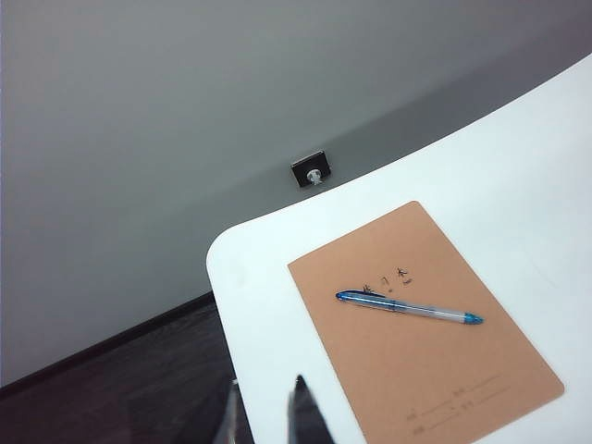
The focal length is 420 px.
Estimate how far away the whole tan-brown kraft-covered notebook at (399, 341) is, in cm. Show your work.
Real size ≈ 18.0 cm
Edge pixels: (336, 374), (492, 295)
Size in the image = √((492 - 336)² + (374 - 295)²) = 175 px
Distance from the camera = focal length · real size / size in the image = 420 · 18.0 / 175 = 43.2 cm
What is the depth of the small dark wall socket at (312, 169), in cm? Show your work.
Real size ≈ 8.5 cm
Edge pixels: (296, 177), (327, 163)
Size in the image = √((327 - 296)² + (177 - 163)²) = 34 px
Distance from the camera = focal length · real size / size in the image = 420 · 8.5 / 34 = 105.0 cm
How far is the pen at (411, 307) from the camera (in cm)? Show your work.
Real size ≈ 15.0 cm
Edge pixels: (338, 293), (482, 322)
Size in the image = √((482 - 338)² + (322 - 293)²) = 147 px
Distance from the camera = focal length · real size / size in the image = 420 · 15.0 / 147 = 42.9 cm
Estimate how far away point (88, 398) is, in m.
1.309
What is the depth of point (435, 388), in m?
0.400
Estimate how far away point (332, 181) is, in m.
1.112
